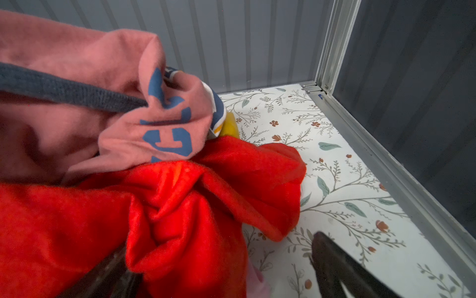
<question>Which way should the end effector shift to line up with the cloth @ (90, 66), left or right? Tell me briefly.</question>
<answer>My answer: left.</answer>
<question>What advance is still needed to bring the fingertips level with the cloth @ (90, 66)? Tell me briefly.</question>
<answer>About 32 millimeters.</answer>
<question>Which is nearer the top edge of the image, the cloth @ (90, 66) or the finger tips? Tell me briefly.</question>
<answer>The cloth @ (90, 66) is nearer the top of the image than the finger tips.</answer>
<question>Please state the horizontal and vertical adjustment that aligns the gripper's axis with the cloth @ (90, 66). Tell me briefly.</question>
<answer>Go 70 millimeters left and 83 millimeters up.</answer>
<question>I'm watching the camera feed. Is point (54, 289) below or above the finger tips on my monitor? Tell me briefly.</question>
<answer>Point (54, 289) appears below the finger tips in the picture.</answer>
